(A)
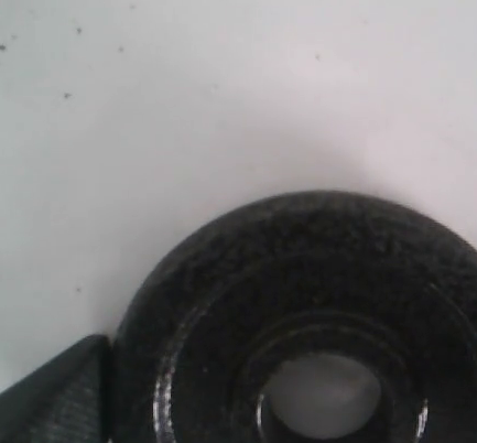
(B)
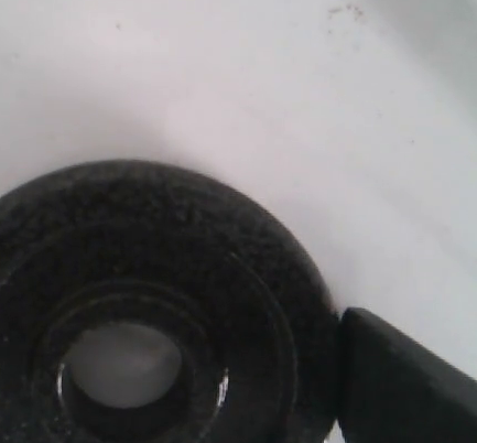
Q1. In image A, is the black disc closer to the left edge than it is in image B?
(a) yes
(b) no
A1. (b) no

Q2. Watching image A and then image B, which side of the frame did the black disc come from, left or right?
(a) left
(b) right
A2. (b) right

